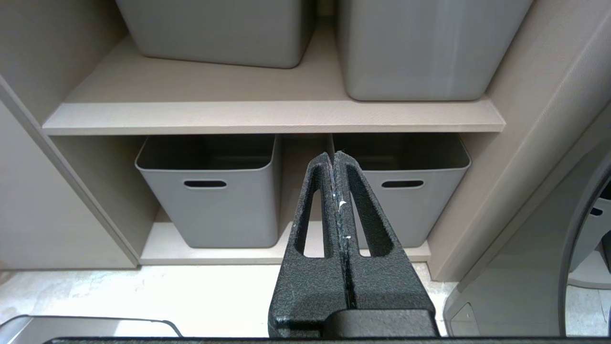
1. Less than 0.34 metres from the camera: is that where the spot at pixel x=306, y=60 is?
Nope.
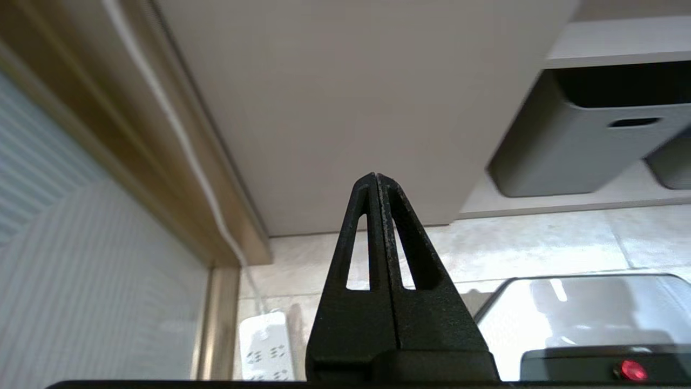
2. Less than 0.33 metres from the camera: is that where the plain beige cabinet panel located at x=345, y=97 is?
Nope.
